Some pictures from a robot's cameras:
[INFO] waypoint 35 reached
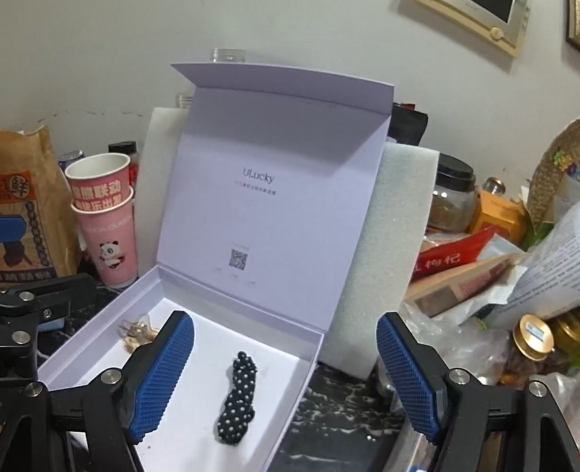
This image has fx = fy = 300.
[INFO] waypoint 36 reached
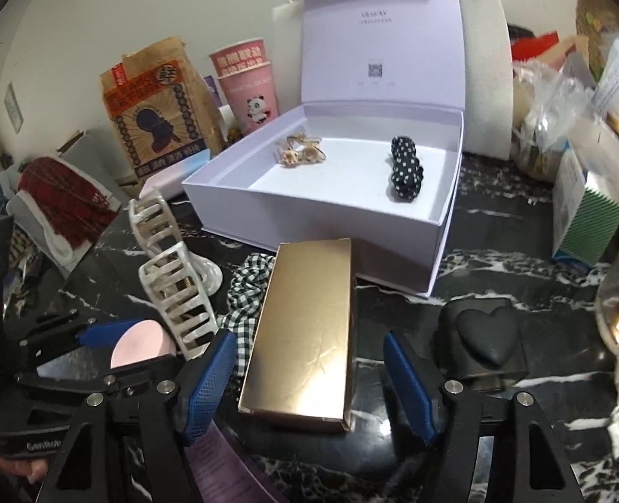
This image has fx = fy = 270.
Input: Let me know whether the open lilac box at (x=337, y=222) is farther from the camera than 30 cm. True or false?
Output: False
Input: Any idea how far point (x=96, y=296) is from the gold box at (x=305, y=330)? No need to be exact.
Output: The vector from point (x=96, y=296) to the gold box at (x=305, y=330) has a length of 27 cm.
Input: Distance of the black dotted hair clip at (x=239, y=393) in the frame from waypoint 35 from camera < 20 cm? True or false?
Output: False
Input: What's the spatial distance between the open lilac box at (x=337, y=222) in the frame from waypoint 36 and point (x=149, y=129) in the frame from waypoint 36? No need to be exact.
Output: The Euclidean distance from the open lilac box at (x=337, y=222) in the frame from waypoint 36 to point (x=149, y=129) in the frame from waypoint 36 measures 37 cm.
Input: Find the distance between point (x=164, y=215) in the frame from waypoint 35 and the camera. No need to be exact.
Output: From the lens, point (x=164, y=215) in the frame from waypoint 35 is about 34 cm away.
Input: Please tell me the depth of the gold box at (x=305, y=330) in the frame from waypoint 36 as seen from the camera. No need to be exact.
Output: The camera is separated from the gold box at (x=305, y=330) in the frame from waypoint 36 by 12 cm.
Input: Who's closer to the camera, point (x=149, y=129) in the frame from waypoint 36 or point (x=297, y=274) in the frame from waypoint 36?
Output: Measured from the camera, the closer of point (x=149, y=129) in the frame from waypoint 36 and point (x=297, y=274) in the frame from waypoint 36 is point (x=297, y=274) in the frame from waypoint 36.
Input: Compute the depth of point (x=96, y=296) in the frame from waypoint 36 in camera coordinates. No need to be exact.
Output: The depth of point (x=96, y=296) in the frame from waypoint 36 is 23 cm.
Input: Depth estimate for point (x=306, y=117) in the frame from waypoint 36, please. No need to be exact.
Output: The z-distance from the camera to point (x=306, y=117) in the frame from waypoint 36 is 35 cm.
